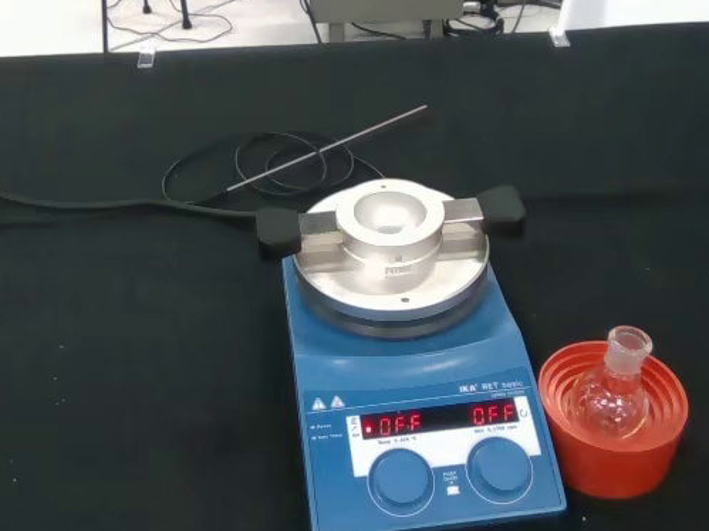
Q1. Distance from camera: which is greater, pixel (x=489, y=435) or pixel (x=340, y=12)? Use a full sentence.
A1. Of pixel (x=489, y=435) and pixel (x=340, y=12), the more distant from the viewpoint is pixel (x=340, y=12).

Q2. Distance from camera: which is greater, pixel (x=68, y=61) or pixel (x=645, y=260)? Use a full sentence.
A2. Of pixel (x=68, y=61) and pixel (x=645, y=260), the more distant from the viewpoint is pixel (x=68, y=61).

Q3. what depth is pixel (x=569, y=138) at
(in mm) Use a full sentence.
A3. From the look of it, pixel (x=569, y=138) is 893 mm from the camera.

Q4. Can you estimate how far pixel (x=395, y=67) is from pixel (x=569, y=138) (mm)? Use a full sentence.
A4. The 3D distance between pixel (x=569, y=138) and pixel (x=395, y=67) comes to 228 mm.

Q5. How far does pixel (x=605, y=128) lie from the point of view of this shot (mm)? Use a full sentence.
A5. In camera coordinates, pixel (x=605, y=128) has a depth of 906 mm.

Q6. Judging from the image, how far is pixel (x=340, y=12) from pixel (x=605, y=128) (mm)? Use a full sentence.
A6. The distance from pixel (x=340, y=12) to pixel (x=605, y=128) is 1554 mm.

